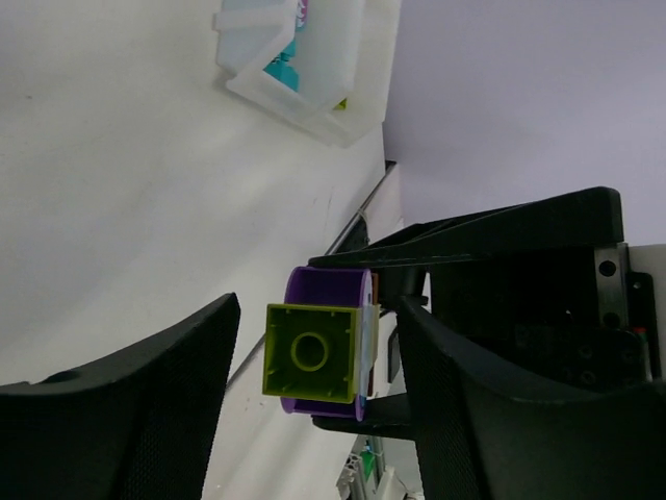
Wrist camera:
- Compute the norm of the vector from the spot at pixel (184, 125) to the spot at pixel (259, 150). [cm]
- I get 10.6 cm.
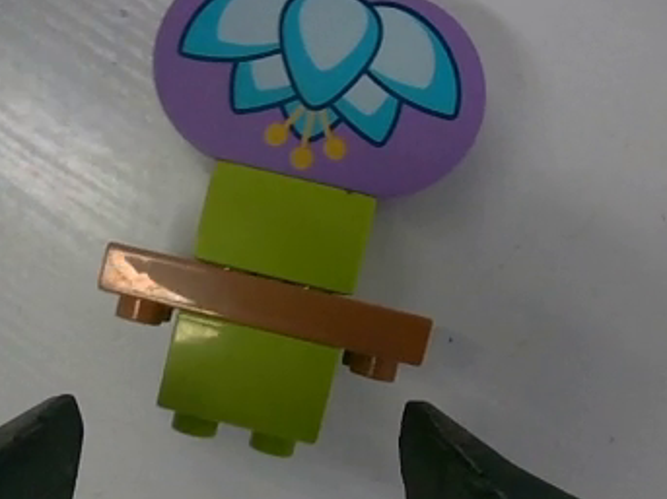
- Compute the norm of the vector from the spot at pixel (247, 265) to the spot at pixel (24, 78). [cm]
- I get 8.0 cm.
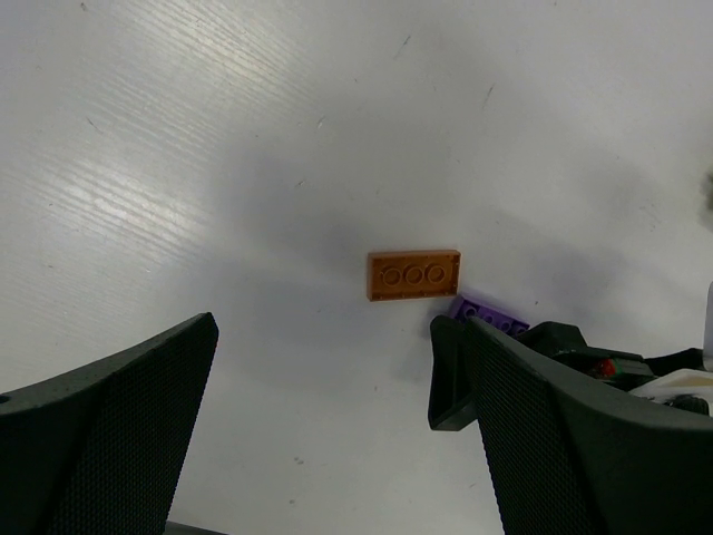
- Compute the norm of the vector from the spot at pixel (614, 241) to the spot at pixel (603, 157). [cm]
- I get 6.8 cm.
